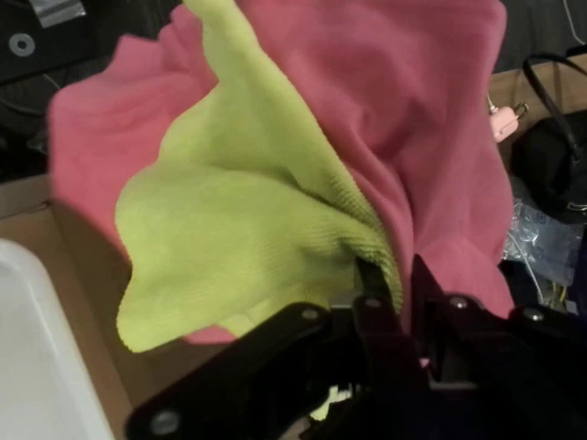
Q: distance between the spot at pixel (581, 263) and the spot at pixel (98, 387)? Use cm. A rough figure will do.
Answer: 83
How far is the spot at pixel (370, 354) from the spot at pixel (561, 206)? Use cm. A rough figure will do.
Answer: 79
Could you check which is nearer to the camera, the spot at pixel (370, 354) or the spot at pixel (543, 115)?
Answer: spot at pixel (370, 354)
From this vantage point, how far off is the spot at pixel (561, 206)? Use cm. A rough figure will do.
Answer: 75
